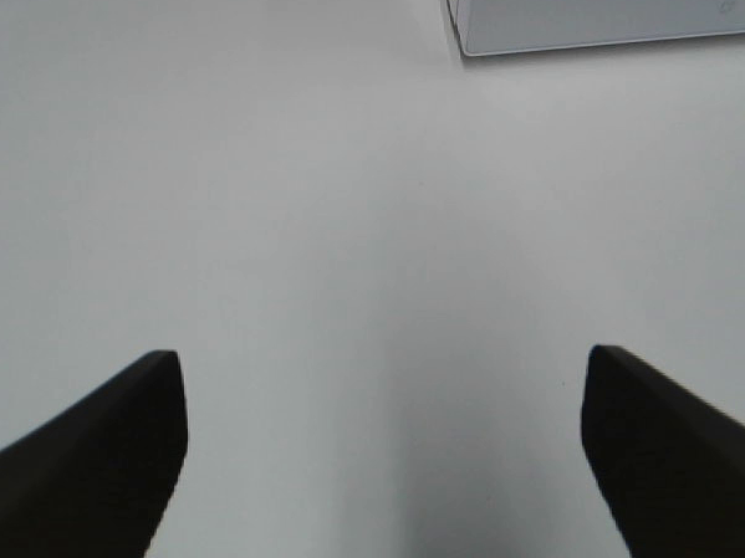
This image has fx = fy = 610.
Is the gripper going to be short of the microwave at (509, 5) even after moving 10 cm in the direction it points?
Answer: yep
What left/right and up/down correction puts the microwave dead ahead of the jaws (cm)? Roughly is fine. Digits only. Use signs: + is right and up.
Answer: [8, 7]
